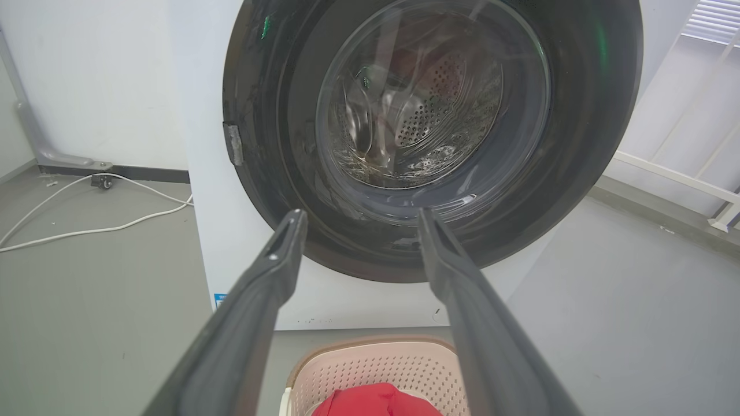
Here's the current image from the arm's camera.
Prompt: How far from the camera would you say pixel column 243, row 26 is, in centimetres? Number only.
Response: 27.1

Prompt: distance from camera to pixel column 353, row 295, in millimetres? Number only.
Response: 567

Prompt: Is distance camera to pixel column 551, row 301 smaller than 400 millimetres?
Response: No.

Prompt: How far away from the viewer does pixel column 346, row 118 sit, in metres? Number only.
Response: 0.398

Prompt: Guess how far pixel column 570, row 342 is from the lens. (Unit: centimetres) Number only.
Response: 73.6

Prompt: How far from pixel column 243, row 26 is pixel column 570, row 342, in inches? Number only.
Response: 38.6

